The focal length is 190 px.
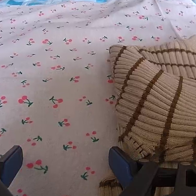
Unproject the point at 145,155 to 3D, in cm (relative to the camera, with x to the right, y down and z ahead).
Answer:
(3.9, 4.5, 14.8)

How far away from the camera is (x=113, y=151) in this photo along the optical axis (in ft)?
0.414

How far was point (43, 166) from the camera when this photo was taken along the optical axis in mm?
152

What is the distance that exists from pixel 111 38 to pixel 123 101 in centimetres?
18.3

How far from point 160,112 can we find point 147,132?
0.021 metres

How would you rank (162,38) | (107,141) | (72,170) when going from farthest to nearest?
(162,38)
(107,141)
(72,170)

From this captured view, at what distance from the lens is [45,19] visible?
437 mm

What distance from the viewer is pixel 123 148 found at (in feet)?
0.521

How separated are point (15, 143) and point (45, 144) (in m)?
0.030

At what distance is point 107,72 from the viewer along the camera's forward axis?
0.829 ft

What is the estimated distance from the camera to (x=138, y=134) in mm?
157

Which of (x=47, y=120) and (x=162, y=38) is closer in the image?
(x=47, y=120)

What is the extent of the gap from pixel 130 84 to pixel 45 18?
351 millimetres

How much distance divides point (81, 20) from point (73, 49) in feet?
0.401

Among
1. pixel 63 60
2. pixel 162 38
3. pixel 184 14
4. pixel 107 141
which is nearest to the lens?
pixel 107 141

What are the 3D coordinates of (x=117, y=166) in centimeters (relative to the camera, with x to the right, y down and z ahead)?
(1.3, 4.3, 11.7)

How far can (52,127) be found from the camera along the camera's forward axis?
18.4 centimetres

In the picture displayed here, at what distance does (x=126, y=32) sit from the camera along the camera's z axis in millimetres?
338

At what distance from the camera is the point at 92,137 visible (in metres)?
0.177

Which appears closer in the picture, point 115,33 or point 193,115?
point 193,115

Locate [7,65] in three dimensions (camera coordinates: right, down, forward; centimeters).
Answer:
(-13.6, -5.1, 26.7)

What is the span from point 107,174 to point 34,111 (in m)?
0.103

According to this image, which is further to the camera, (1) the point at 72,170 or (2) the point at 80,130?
(2) the point at 80,130
